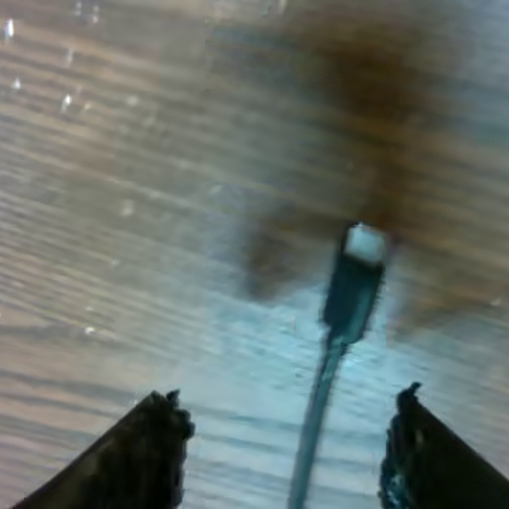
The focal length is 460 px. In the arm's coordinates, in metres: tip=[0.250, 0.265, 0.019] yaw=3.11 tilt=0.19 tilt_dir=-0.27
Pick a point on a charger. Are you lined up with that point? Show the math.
Charger: at (349, 290)
Spot straight below the gripper: (312, 342)
Gap right in the image ≈ 0.009 m
Gap up in the image ≈ 0.018 m
Image right, in the arm's axes = (cos(yaw), sin(yaw)) = (cos(3.11), sin(3.11)) = (-1.000, 0.032)
Image up, in the arm's axes = (-sin(yaw), cos(yaw)) = (-0.032, -1.000)
Move = gap right × image right + gap up × image up = 0.009 × (-1.000, 0.032) + 0.018 × (-0.032, -1.000) = (-0.010, -0.018) m
Goal = tip + move = (0.250, 0.265) + (-0.010, -0.018) = (0.240, 0.247) m
Distance to move = √((-0.010)² + (-0.018)²) = 0.021 m
Lined up (within 0.02 m)? 0.021 ≥ 0.02, so no
